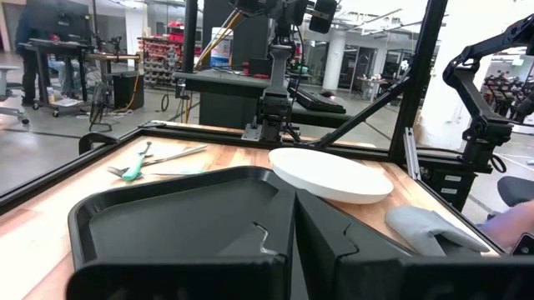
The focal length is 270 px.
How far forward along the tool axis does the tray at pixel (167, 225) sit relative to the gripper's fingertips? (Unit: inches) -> Approximately 9.5 inches.
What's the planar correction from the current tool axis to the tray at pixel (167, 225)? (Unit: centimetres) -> You'd move 16.2 centimetres to the left and 18.2 centimetres down.
